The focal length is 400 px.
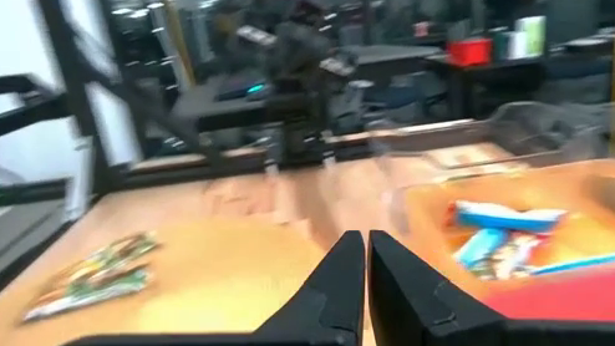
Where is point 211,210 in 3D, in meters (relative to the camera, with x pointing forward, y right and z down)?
(0.628, -0.148, 0.059)

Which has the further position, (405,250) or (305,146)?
(305,146)

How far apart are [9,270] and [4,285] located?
0.038 m

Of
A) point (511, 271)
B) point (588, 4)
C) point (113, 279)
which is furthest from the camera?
point (588, 4)

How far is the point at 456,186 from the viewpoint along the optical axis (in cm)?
44.1

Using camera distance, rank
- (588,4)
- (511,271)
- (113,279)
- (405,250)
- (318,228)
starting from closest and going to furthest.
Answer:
(405,250) < (511,271) < (113,279) < (318,228) < (588,4)

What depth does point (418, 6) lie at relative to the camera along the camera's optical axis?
353.5 centimetres

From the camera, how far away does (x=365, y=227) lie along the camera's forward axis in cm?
51.2

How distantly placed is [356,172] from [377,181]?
58mm

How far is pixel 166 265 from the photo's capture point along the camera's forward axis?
485 mm

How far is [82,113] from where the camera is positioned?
2.341ft

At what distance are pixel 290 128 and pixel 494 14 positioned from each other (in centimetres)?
344.7

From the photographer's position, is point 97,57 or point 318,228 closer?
point 318,228

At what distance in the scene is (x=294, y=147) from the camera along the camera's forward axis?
2.469 feet

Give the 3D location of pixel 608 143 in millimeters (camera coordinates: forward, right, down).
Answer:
(2894, 2250, -219)

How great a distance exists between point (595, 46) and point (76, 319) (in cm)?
279.8

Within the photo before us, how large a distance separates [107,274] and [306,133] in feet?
1.358

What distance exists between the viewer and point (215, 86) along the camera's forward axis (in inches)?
56.66

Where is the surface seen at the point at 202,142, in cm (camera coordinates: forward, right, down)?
(76.2, -19.5, -5.7)

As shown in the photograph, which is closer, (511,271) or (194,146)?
(511,271)

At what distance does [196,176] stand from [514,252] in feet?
1.873

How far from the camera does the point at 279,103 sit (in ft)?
2.331

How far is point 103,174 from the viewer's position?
0.751 meters
